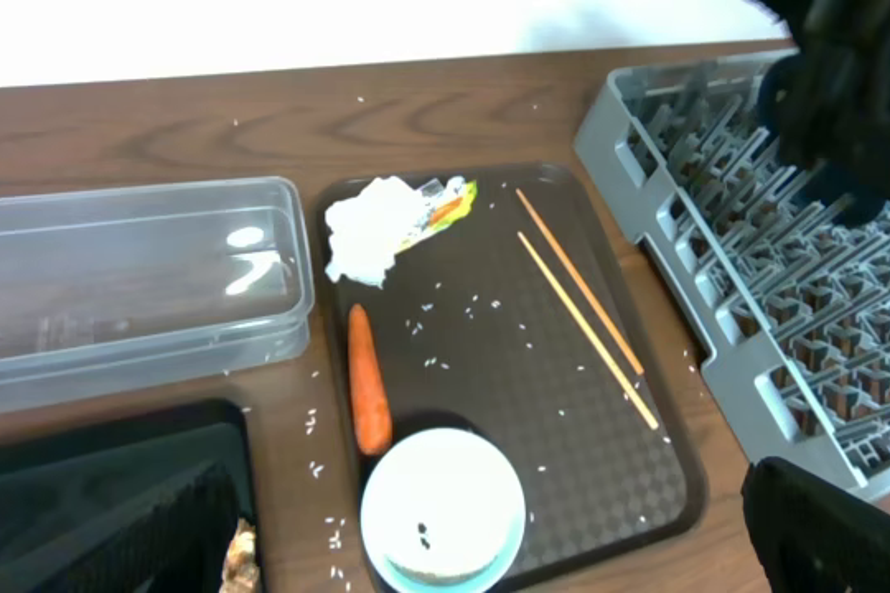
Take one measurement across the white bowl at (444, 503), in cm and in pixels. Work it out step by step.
Physical size ~ 11.9 cm
Edge pixels: (361, 510), (524, 510)
Apparent size = 524 - 361 = 163 px
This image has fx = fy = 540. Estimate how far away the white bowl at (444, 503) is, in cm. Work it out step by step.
Distance = focal length * physical size / apparent size = 540 * 11.9 / 163 = 39.4 cm
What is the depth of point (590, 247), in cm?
58.4
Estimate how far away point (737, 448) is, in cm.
51.3
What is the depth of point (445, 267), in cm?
53.7
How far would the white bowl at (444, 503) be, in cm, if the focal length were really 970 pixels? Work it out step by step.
Distance = focal length * physical size / apparent size = 970 * 11.9 / 163 = 70.8 cm
